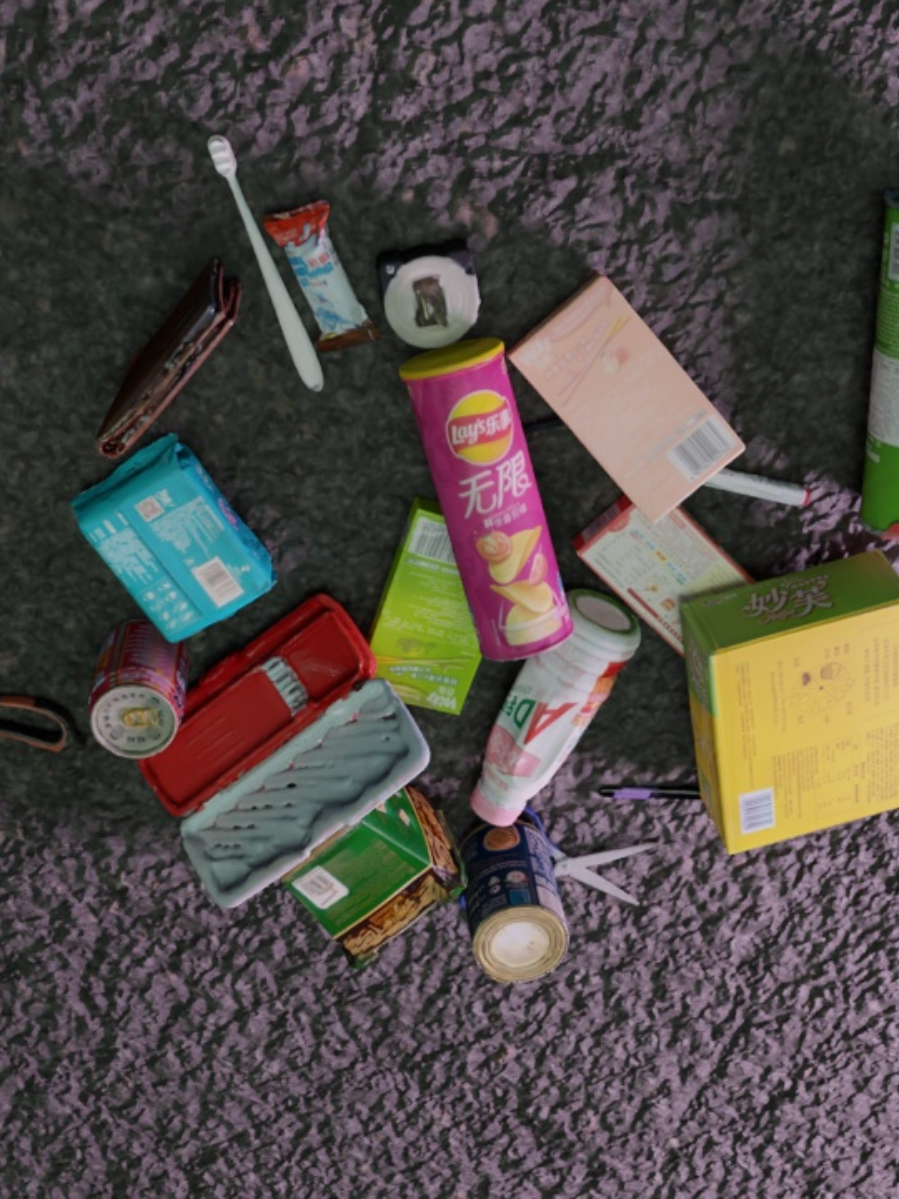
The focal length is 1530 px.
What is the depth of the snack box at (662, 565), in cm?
112.8
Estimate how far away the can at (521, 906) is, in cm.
118.7
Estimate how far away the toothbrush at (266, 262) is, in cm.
99.9
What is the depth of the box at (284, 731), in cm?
111.5
